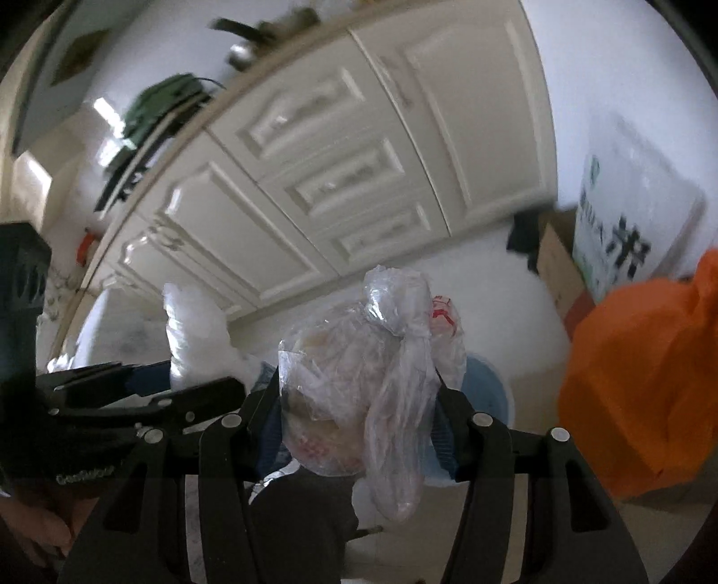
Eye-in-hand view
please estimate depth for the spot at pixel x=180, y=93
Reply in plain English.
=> 54.5 centimetres, roughly.
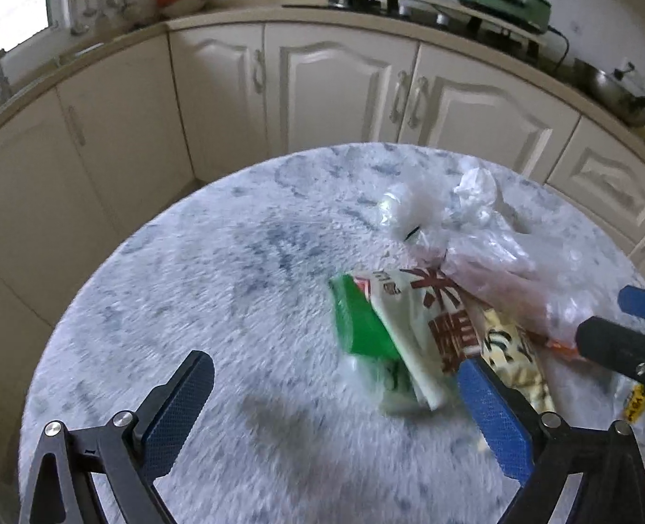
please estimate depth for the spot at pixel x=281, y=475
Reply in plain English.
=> 10.2 centimetres, roughly.
